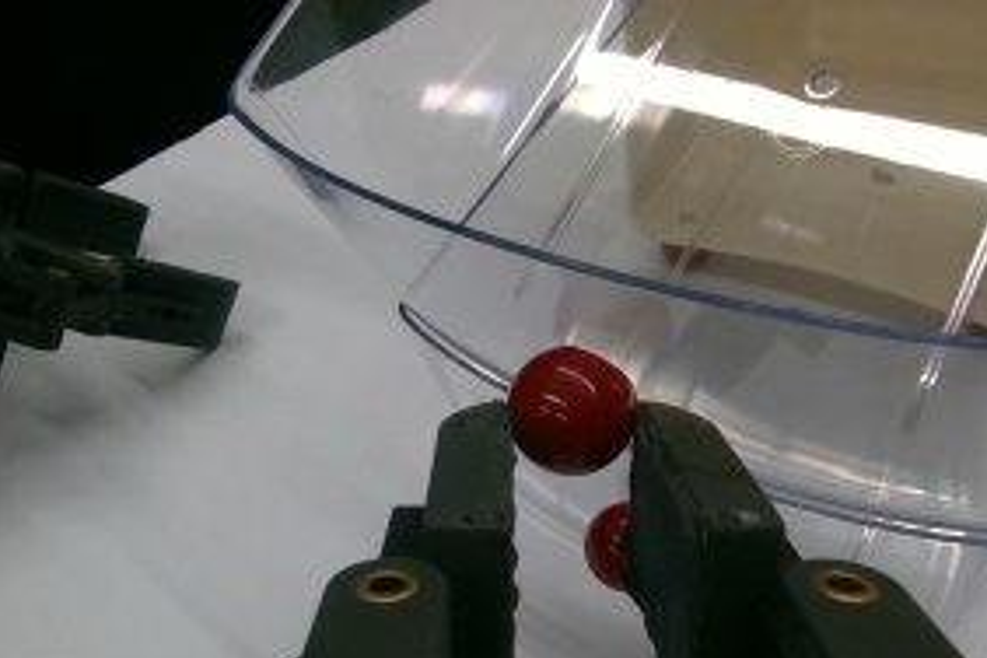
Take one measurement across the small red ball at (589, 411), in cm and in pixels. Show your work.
Physical size ≈ 1.7 cm
Endpoints: (512, 411), (635, 411)
Apparent size = 635 - 512 = 123 px
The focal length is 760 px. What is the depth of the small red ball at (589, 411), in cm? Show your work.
Distance from the camera = focal length × physical size / apparent size = 760 × 1.7 / 123 = 10.5 cm
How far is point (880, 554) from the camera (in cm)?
17.5
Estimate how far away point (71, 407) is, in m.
0.25
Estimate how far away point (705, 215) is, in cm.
24.6
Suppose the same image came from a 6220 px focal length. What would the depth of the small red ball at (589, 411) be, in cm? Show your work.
Distance from the camera = focal length × physical size / apparent size = 6220 × 1.7 / 123 = 86.0 cm
